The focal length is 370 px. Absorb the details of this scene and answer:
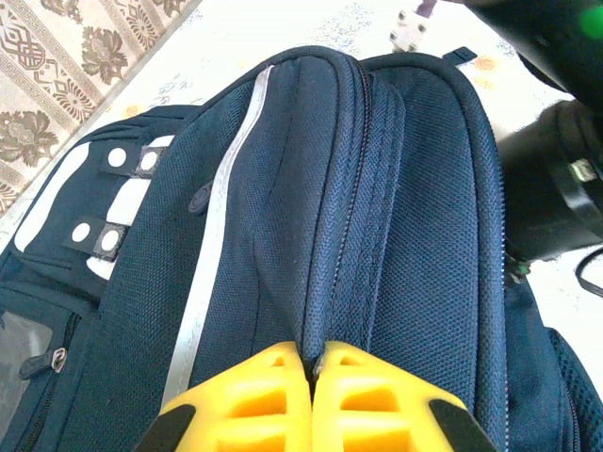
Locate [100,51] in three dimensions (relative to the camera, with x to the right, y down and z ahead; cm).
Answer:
(-25.5, -21.9, 45.3)

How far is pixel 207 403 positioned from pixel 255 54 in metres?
0.467

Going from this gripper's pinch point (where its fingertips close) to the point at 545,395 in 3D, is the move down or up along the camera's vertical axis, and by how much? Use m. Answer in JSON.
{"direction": "down", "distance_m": 0.065}

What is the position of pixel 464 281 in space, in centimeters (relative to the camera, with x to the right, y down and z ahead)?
(4.2, 1.4, 9.6)

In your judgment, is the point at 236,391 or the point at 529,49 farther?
the point at 529,49

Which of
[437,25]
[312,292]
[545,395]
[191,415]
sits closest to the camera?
[191,415]

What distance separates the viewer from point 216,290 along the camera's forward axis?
0.446 feet

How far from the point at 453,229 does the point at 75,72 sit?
0.496 metres

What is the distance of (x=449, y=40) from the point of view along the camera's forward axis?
1.392ft

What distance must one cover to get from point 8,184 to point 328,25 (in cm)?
42.4

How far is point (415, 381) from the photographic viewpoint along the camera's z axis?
0.069m

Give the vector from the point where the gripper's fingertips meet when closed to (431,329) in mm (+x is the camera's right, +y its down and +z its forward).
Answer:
(31, -8, 1)

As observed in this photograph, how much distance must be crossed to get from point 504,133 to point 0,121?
0.521m

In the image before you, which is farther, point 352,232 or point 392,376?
point 352,232

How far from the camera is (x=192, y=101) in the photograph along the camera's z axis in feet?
1.429

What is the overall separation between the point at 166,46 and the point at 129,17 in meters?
0.054

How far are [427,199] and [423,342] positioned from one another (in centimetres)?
4.2

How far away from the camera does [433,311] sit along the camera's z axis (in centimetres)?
9.6

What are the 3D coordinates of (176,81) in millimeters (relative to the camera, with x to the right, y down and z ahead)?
(-160, -181, 456)

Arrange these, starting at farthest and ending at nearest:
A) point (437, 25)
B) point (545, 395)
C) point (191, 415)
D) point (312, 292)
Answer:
point (437, 25) → point (545, 395) → point (312, 292) → point (191, 415)

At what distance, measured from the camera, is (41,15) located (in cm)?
38.4

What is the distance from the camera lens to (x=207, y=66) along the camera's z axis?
460 millimetres

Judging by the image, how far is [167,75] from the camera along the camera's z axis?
0.462 meters

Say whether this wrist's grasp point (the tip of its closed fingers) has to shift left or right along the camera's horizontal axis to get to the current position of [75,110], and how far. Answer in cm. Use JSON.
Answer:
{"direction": "left", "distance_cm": 28.7}

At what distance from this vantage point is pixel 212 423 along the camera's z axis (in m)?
0.058

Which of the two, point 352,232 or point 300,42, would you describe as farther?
point 300,42

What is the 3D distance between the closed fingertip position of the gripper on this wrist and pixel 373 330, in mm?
19
